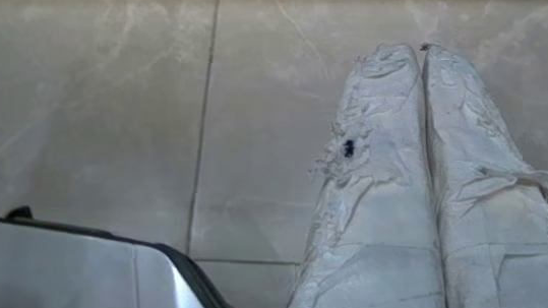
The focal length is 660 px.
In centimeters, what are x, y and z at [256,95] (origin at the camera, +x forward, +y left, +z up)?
(77.9, 1.8, 7.0)

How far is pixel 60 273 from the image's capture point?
1.682 ft

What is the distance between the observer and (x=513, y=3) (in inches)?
29.49

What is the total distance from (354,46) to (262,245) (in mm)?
257

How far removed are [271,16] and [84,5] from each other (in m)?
0.243

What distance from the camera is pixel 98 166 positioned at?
79.5cm

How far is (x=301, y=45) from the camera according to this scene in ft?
2.569

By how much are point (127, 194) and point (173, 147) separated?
7.3 centimetres

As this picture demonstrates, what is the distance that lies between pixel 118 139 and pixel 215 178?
129 mm

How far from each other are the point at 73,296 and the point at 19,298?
0.139ft

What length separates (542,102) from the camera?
714mm

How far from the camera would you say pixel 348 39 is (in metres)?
0.773

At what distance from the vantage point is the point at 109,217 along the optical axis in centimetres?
77.6

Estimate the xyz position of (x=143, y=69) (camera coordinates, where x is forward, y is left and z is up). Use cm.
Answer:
(81.5, 15.5, 10.3)

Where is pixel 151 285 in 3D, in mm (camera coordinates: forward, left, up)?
(508, 88, -97)

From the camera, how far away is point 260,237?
2.409ft

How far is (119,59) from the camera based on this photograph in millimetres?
825
